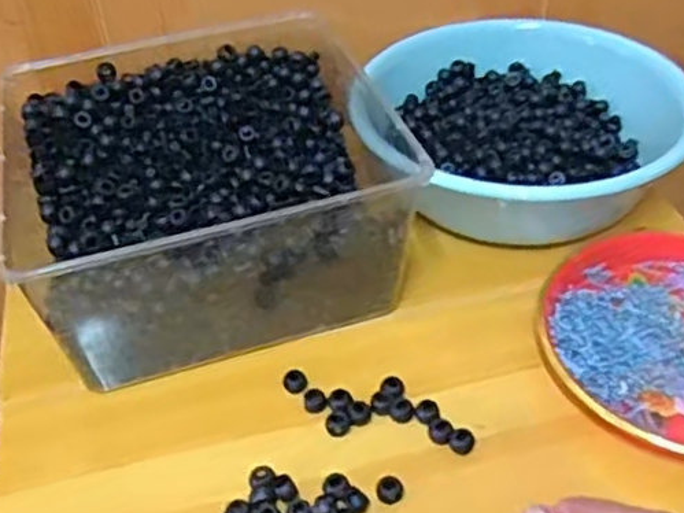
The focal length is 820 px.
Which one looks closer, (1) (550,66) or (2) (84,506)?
(2) (84,506)

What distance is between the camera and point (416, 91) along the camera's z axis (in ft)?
2.686

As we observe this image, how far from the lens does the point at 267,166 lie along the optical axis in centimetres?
72.3

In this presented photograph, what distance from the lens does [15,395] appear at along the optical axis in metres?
0.619

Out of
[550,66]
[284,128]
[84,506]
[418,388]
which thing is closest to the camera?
[84,506]

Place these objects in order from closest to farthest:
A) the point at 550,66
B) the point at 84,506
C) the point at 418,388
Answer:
the point at 84,506 < the point at 418,388 < the point at 550,66

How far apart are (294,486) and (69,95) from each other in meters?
0.393

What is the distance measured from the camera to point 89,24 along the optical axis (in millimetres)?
733

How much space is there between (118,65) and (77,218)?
6.72 inches

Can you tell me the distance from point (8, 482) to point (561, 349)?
0.407 metres

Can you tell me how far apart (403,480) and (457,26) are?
0.457 metres

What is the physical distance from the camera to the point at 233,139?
2.408 ft

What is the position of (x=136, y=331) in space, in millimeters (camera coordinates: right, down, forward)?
(-147, 53, 591)

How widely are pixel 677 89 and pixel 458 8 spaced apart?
0.224 meters

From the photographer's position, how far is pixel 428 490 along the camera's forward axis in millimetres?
543

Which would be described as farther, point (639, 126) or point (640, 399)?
point (639, 126)

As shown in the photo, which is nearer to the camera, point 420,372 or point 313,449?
point 313,449

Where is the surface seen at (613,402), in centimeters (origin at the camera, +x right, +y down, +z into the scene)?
(18.8, 10.1, 57.2)

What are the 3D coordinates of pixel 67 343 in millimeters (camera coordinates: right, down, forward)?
(-191, 61, 576)

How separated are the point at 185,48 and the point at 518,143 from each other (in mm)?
323

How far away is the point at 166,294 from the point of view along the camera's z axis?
1.926 feet

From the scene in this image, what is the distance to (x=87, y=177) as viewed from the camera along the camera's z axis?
2.251 ft

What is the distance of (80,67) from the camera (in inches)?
29.09
